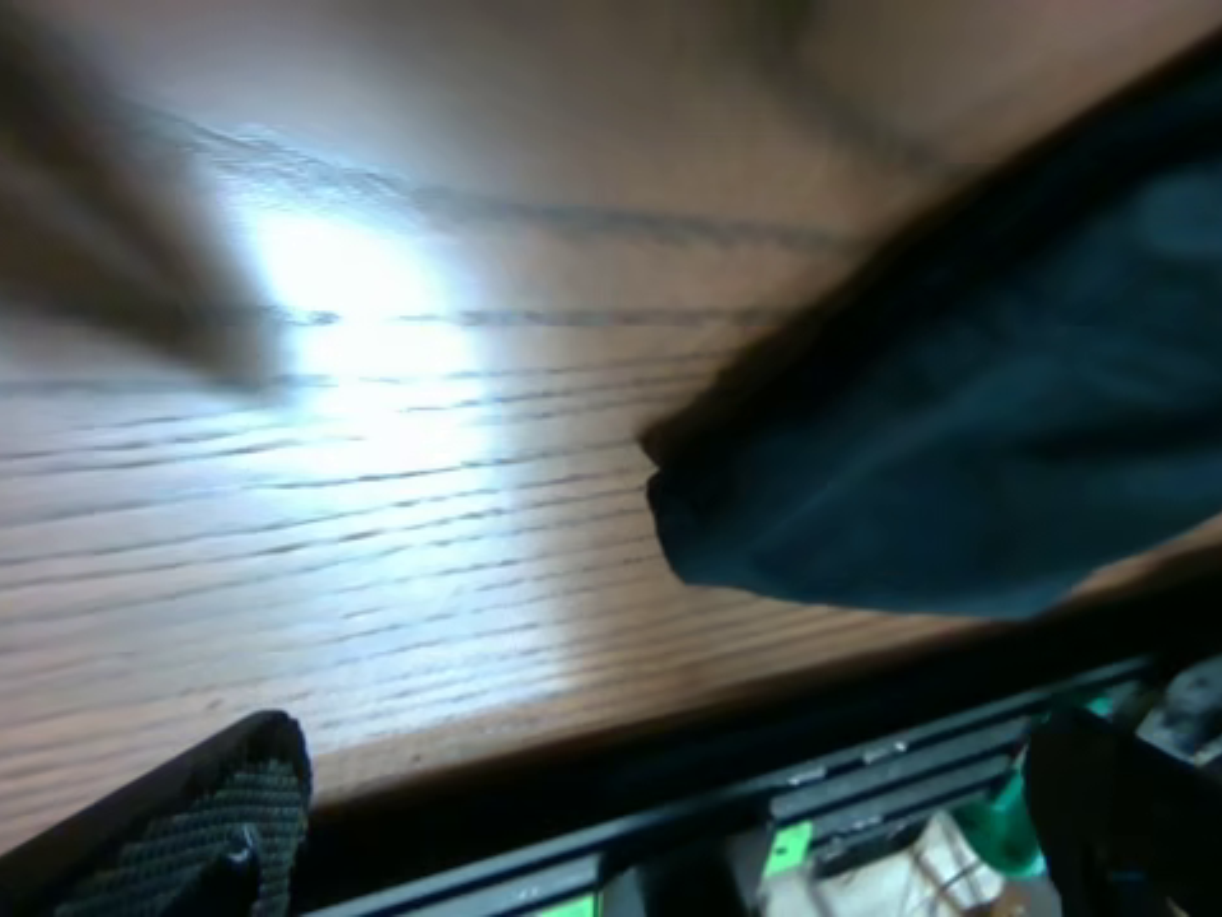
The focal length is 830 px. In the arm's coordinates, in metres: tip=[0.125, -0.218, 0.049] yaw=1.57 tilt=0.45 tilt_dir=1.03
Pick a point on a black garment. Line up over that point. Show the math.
Black garment: pixel (1187, 296)
Spot straight below the gripper: (525, 446)
Error right in the image ≈ 0.138 m
Error up in the image ≈ 0.006 m
Image right, in the arm's axes = (cos(yaw), sin(yaw)) = (cos(1.57), sin(1.57)) = (0.001, 1.000)
Image up, in the arm's axes = (-sin(yaw), cos(yaw)) = (-1.000, 0.001)
Move = error right × image right + error up × image up = 0.138 × (0.001, 1.000) + 0.006 × (-1.000, 0.001) = (-0.006, 0.138) m
Target = tip + move = (0.125, -0.218) + (-0.006, 0.138) = (0.119, -0.080) m
Distance to move = √((-0.006)² + 0.138²) = 0.138 m
Already lined up (within 0.02 m)? 0.138 ≥ 0.02, so no
